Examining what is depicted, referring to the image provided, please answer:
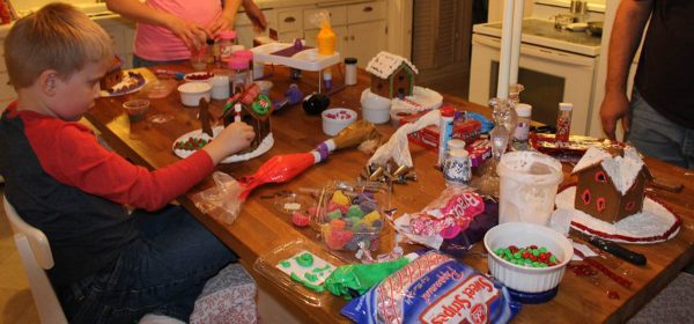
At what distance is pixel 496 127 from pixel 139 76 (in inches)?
57.8

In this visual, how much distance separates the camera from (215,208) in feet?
4.44

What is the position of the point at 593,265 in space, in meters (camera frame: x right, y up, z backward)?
(0.46, -0.19, -1.12)

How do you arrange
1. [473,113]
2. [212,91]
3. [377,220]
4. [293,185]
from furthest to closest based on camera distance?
[212,91] → [473,113] → [293,185] → [377,220]

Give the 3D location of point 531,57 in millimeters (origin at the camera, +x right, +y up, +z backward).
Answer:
(1015, 576, -3289)

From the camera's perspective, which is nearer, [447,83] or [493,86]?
[493,86]

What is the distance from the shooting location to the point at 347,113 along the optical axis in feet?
6.05

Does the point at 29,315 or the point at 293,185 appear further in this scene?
the point at 29,315

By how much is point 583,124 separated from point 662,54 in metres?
1.29

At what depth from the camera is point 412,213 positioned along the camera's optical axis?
1.31m

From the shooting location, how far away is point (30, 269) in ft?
4.15

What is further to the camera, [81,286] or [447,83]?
[447,83]

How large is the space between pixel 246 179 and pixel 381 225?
389mm

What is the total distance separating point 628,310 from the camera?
3.39 feet

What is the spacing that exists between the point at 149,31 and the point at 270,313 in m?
1.57

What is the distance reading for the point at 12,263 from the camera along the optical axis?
260 cm

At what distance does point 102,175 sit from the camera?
134 cm

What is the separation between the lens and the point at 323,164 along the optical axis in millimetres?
1584

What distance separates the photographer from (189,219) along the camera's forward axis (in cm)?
171

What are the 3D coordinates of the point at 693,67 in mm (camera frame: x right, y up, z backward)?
(1033, 281, -1783)

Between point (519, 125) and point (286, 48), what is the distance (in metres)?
1.09

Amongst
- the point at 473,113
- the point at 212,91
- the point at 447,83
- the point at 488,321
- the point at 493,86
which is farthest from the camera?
the point at 447,83

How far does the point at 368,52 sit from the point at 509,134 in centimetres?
341
